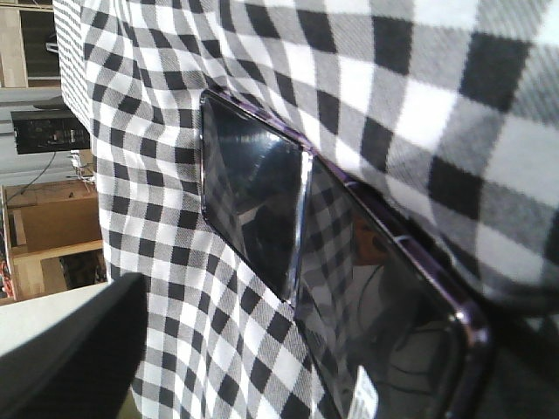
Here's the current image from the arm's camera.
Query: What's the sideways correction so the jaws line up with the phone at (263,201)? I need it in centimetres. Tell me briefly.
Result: From here, 0.7 cm left.
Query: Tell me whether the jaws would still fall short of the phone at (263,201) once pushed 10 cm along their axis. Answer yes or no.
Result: No
